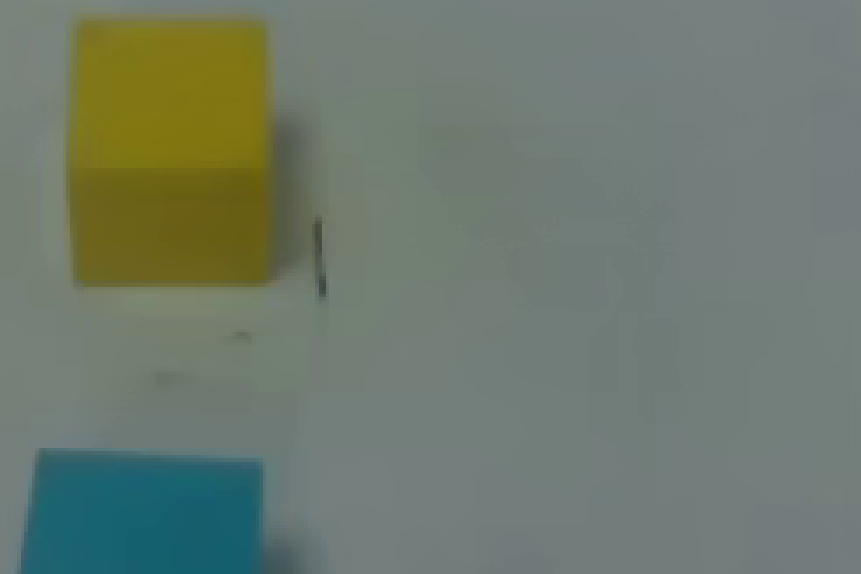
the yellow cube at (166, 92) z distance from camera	16 in
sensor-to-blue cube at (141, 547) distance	14 in
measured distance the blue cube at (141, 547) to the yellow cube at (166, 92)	4 in
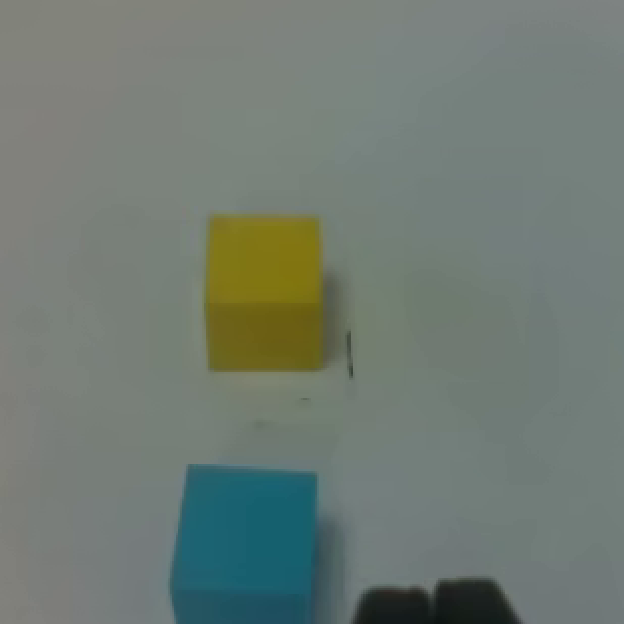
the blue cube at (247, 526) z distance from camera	14 in
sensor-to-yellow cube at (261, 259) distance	16 in
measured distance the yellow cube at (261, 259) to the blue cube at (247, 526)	4 in
